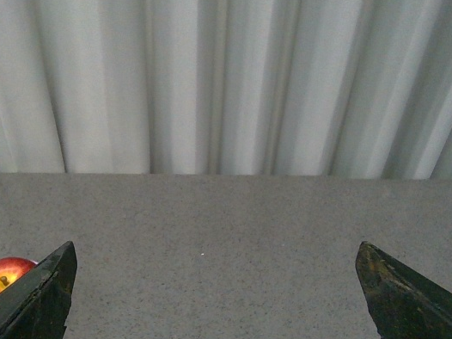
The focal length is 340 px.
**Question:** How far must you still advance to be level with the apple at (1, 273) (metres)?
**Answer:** Approximately 0.166 metres.

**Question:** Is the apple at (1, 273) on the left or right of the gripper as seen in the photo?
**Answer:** Left.

